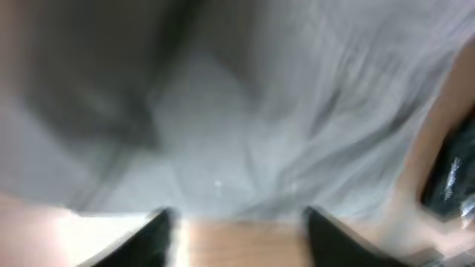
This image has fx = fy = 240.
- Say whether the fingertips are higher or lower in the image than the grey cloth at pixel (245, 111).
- lower
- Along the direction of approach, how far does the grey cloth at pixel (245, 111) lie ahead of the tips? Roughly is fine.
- 11 cm
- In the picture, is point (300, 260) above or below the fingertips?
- below
